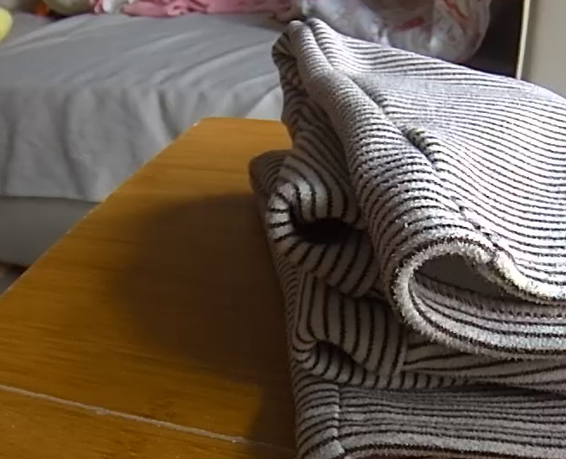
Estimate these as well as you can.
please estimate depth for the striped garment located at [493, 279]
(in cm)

13.9 centimetres

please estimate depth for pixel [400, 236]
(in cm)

13.6 centimetres

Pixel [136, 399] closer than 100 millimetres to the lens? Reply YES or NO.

NO

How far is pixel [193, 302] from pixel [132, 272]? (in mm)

37 millimetres

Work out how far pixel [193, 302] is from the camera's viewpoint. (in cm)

23.9 centimetres

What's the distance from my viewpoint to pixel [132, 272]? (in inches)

10.2 inches

